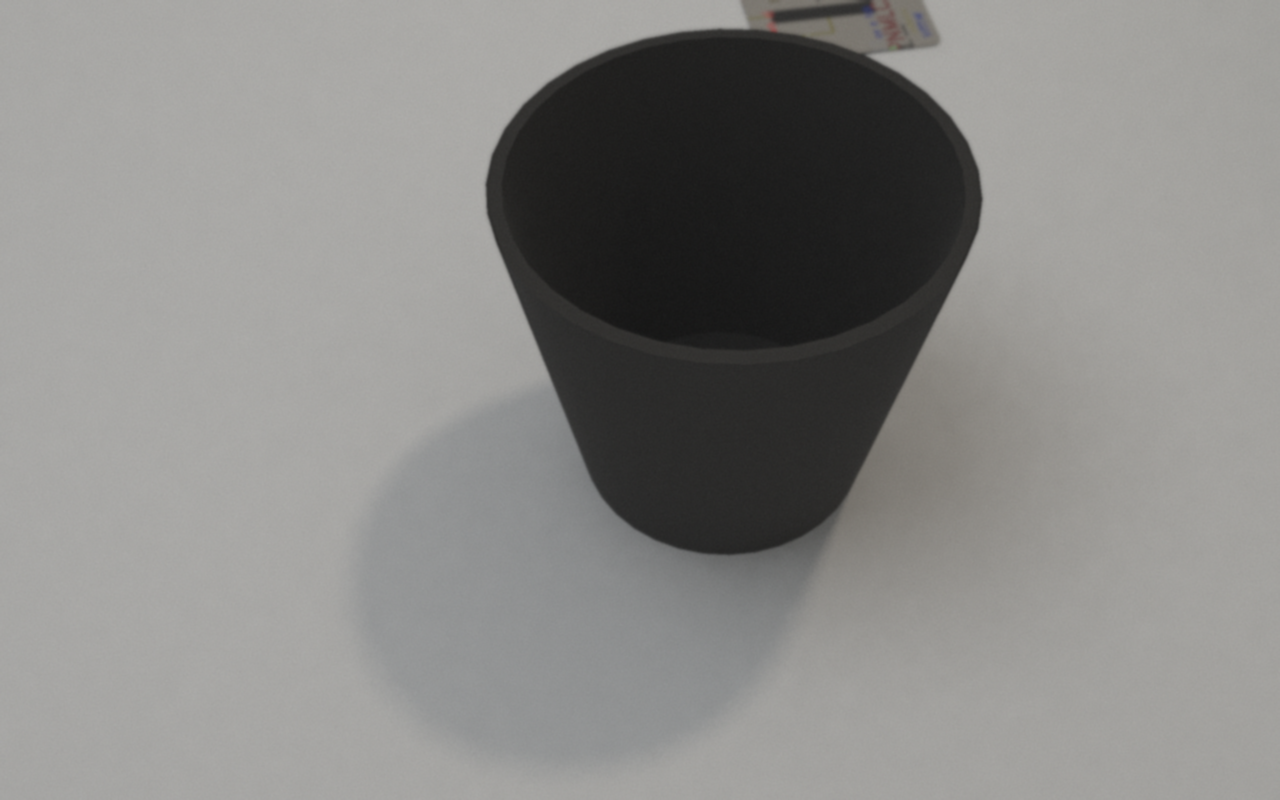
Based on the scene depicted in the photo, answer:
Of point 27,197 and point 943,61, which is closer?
point 27,197

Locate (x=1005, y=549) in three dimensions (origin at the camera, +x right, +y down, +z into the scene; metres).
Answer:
(0.078, 0.032, 0.287)

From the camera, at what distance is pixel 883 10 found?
1.338 ft

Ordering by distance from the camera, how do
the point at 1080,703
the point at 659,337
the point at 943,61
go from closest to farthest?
the point at 1080,703
the point at 659,337
the point at 943,61

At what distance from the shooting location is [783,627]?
0.908 feet

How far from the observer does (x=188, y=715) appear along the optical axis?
0.268 meters

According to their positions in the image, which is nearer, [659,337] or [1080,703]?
[1080,703]

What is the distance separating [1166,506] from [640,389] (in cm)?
13.2

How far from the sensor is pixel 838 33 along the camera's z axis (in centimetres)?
40.1

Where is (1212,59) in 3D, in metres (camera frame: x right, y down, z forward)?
(0.165, -0.098, 0.391)

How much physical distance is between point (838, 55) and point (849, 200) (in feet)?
0.103

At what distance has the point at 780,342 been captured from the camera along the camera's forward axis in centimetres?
32.0

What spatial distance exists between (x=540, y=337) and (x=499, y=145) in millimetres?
38

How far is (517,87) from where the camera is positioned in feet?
1.279

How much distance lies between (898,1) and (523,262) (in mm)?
224

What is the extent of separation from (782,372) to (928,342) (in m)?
0.113

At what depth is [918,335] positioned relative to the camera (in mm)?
238

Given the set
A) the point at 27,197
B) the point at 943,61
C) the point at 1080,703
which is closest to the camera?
the point at 1080,703

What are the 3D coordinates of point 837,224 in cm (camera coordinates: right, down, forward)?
(4.3, -3.8, 29.1)

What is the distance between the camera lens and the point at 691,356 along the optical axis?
220 millimetres

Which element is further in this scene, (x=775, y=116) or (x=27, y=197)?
(x=27, y=197)

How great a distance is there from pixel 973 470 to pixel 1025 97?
0.134 meters

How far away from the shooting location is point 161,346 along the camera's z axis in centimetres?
33.0
